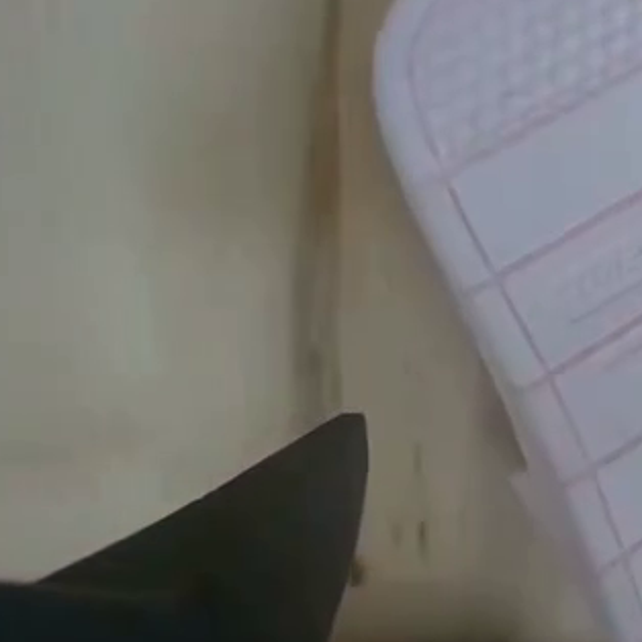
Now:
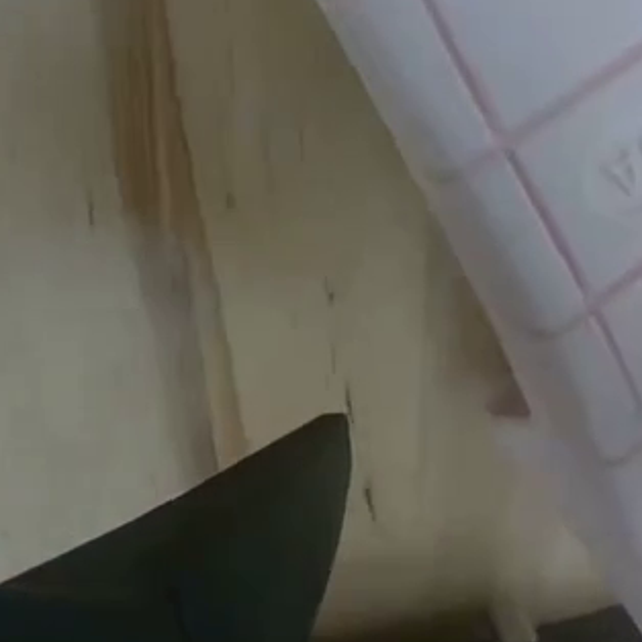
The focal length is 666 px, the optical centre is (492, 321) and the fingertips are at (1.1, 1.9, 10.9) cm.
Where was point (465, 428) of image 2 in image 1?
[491, 485]
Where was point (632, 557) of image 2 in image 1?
[585, 562]
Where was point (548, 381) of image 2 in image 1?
[524, 422]
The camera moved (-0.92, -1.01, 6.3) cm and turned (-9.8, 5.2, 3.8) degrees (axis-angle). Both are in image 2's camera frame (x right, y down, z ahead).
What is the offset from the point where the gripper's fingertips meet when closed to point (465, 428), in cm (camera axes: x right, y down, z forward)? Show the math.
In image 1: (491, 485)
Lens distortion: small
With the camera's turn undone = (491, 485) rotated by (9.8, -5.2, -3.8) degrees = (438, 370)
Shift in y = 370 - 428 = -58 px
Pixels from centre = 370 - 321 = 49 px
Depth = (focal length · move down - pixels from centre · move ahead) / shift = (666 · (-1.01) - 49 · 6.3) / (-58) = (-672.66 - 308.7) / (-58) = -981.36 / (-58) = 16.9 cm
Right of the camera = (x - centre x) · depth / focal length = (465 - 492) · 16.9 / 666 = -0.7 cm
Down from the camera = (y - centre y) · depth / focal length = (428 - 321) · 16.9 / 666 = 2.7 cm
Offset = (right, down, depth) - fingertips = (-0.7, 2.7, 16.9) - (1.1, 1.9, 10.9) = (-1.8, 0.8, 6.0) cm
Is that point where the fingertips would close? no
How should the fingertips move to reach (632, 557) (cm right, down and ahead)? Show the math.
In image 1: (585, 562)
Lens distortion: small
With the camera's turn undone = (585, 562) rotated by (9.8, -5.2, -3.8) degrees = (532, 434)
Shift in y = 434 - 557 = -123 px
Pixels from centre = 434 - 321 = 113 px
Depth = (focal length · move down - pixels from centre · move ahead) / shift = (666 · (-1.01) - 113 · 6.3) / (-123) = (-672.66 - 711.9) / (-123) = -1384.56 / (-123) = 11.3 cm
Right of the camera = (x - centre x) · depth / focal length = (632 - 492) · 11.3 / 666 = 2.4 cm
Down from the camera = (y - centre y) · depth / focal length = (557 - 321) · 11.3 / 666 = 4.0 cm
Offset = (right, down, depth) - fingertips = (2.4, 4.0, 11.3) - (1.1, 1.9, 10.9) = (1.3, 2.1, 0.4) cm
Is that point where the fingertips would close? no
